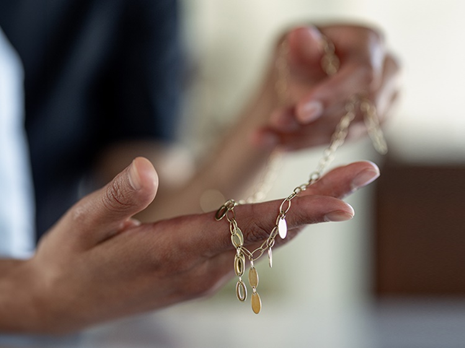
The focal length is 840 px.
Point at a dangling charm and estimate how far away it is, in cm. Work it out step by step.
Pixel: (254, 289)
Edge pixels: (252, 262), (257, 313)
Span in pixels = sqrt((257 - 252)**2 + (313 - 262)**2) = 51 px
Physical span ~ 2.5 cm
Distance = focal length * physical span / span in pixels = 840 * 2.5 / 51 = 41.2 cm
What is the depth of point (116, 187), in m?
0.379
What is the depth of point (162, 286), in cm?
43.1
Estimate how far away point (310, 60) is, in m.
0.590
